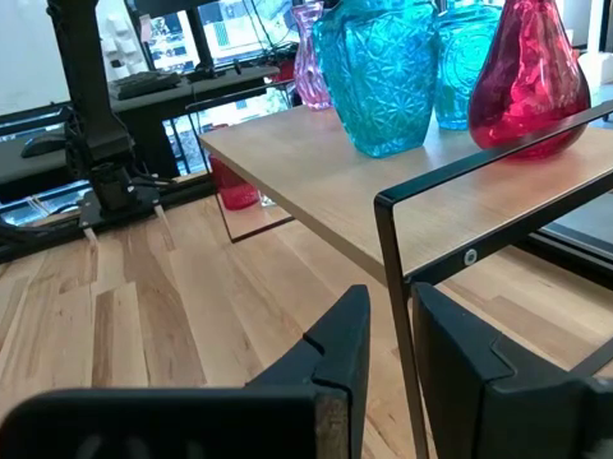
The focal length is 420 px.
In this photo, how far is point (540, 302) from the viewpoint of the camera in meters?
0.330

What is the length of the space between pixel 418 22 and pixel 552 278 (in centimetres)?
25.2

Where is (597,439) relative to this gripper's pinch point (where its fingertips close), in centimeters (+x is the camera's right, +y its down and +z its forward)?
(0.3, 0.0, -7.3)

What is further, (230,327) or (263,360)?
(230,327)

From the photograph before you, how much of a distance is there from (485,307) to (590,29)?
4.845 metres

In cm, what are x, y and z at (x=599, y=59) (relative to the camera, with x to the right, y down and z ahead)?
(253.7, -148.2, 330.5)

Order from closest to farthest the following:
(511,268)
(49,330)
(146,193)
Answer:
(511,268)
(49,330)
(146,193)

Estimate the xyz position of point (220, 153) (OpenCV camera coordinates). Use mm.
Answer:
(-81, -73, 408)

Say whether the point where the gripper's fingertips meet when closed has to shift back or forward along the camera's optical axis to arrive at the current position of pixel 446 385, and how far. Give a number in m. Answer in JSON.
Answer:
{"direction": "back", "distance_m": 0.034}

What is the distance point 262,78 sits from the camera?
1.149m

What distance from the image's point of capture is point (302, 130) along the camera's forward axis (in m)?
0.418

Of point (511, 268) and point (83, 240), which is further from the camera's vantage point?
point (83, 240)

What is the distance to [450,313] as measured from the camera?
81mm

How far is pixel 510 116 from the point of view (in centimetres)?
22.3

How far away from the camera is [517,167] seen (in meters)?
0.225

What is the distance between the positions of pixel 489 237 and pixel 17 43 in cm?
339.2

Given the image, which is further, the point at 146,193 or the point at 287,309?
the point at 146,193

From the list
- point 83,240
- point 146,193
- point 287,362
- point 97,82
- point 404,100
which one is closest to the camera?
point 287,362

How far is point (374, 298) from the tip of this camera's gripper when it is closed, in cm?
29.0

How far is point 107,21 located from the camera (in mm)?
2780

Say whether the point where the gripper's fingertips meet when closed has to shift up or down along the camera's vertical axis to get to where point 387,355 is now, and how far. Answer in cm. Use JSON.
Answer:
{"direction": "down", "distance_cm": 8.1}

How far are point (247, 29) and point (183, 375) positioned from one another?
323.4cm

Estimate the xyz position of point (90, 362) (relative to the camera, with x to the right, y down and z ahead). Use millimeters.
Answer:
(-197, 123, 403)

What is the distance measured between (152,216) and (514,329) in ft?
1.960

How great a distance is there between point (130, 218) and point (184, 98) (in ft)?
1.582

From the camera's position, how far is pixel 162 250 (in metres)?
0.590

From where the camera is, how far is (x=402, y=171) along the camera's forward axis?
0.261 m
